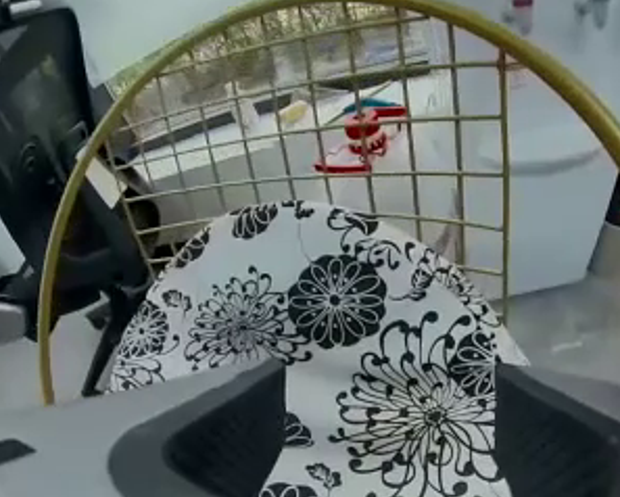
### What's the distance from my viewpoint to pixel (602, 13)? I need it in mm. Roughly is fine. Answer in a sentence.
Its depth is about 214 millimetres.

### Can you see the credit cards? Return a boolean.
False

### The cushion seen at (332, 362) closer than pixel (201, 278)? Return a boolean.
True

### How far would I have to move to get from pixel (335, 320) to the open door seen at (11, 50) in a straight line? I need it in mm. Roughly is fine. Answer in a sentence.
I can't find the open door in this picture.

